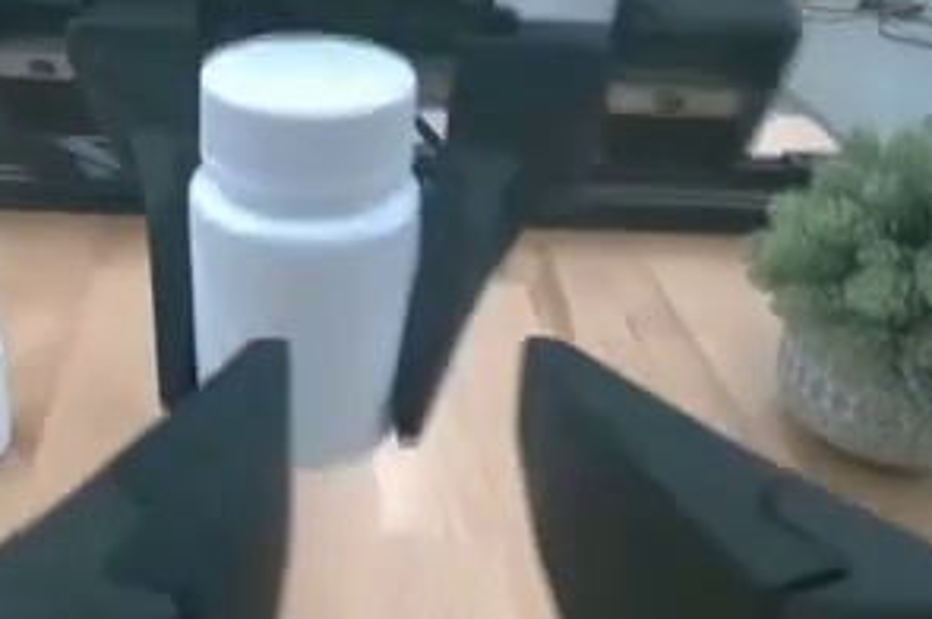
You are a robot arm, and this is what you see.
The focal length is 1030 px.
<question>A tool is carried from the white pill bottle at pixel (304, 194) straight over to the plant. Does it head right or left in the picture?</question>
<answer>right</answer>
<question>With the camera held level facing north, which way from centre lies the plant, west or east?</question>
<answer>east</answer>
<question>Using a camera frame where z increases straight out from the lens, is the z value of the white pill bottle at pixel (304, 194) smaller than that of the plant?</question>
<answer>yes</answer>
<question>Applying a synthetic depth-of-field filter focused right near the lens, which would lose less detail, the plant or the white pill bottle at pixel (304, 194)?</question>
<answer>the white pill bottle</answer>
<question>If the photo were rotated 360 degrees, which side would the white pill bottle at pixel (304, 194) end up on, right or left?</question>
<answer>left</answer>
<question>Reading the picture downward from its upper edge, which comes last, the plant or the white bottle cap at pixel (311, 96)?</question>
<answer>the plant</answer>
